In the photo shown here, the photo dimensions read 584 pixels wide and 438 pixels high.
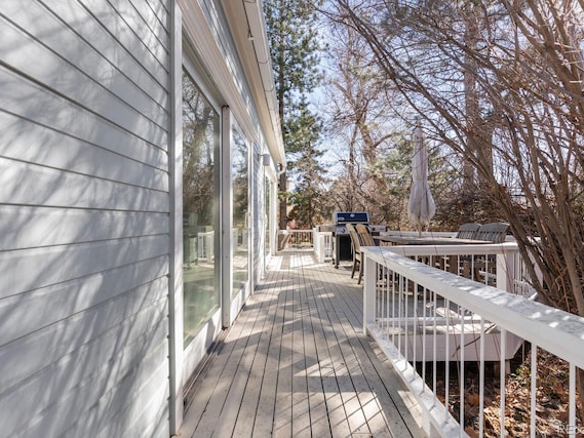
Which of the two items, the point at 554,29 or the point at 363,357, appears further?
the point at 363,357

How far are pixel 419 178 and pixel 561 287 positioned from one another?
3.52m

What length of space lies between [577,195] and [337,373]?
1.84 metres

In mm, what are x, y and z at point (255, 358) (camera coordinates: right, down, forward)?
(-295, 1117, 2869)

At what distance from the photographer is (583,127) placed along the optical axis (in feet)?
4.40

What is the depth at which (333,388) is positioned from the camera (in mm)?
2373

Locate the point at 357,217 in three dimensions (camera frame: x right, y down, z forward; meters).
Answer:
(1.65, -0.02, 9.00)

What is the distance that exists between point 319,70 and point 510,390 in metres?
14.9

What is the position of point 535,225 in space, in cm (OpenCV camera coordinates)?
(131, 3, 192)

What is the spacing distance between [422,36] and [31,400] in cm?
209

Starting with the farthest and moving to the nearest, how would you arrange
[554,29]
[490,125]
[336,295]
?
[336,295] → [490,125] → [554,29]

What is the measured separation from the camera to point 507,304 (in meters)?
1.15

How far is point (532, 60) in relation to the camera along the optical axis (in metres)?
1.48

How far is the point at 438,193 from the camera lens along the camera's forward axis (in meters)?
8.31

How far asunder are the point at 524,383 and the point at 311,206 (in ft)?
48.4

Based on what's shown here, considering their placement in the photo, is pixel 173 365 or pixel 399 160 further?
pixel 399 160

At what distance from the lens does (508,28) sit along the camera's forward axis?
1638 millimetres

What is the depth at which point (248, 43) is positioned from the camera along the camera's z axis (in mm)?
3896

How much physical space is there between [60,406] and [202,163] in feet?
6.49

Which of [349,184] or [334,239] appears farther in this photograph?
[349,184]

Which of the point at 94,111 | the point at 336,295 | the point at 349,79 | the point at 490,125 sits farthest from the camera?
the point at 336,295

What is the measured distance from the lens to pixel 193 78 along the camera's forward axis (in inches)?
101

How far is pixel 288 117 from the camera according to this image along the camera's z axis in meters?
16.8
